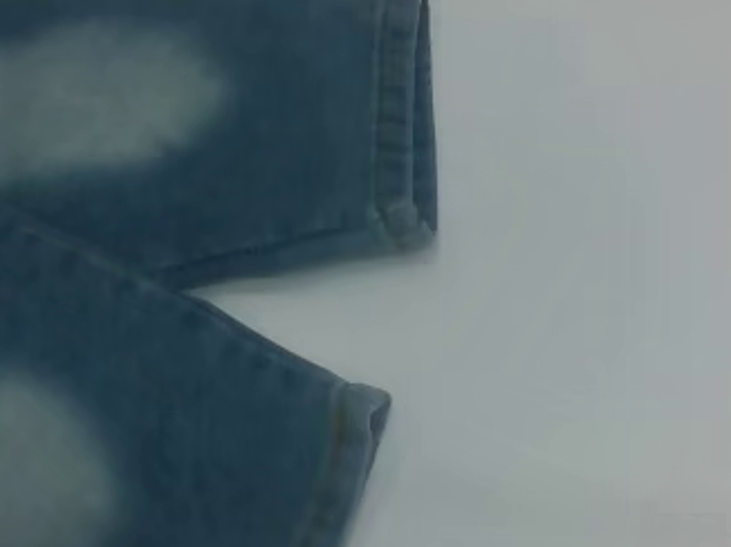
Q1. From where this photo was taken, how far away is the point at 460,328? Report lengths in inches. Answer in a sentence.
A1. It's about 22.0in away.

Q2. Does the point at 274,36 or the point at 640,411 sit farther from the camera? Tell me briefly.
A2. the point at 274,36

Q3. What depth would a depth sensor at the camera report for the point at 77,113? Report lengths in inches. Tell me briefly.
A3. 23.6in from the camera.

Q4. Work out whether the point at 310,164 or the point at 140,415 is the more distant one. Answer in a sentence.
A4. The more distant is the point at 310,164.

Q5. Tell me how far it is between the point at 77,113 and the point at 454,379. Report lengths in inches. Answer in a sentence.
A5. It comes to 8.1in.

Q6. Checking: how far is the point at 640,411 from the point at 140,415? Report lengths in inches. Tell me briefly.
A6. Roughly 7.6in in a straight line.

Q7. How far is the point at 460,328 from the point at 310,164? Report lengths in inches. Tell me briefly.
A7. About 3.9in.

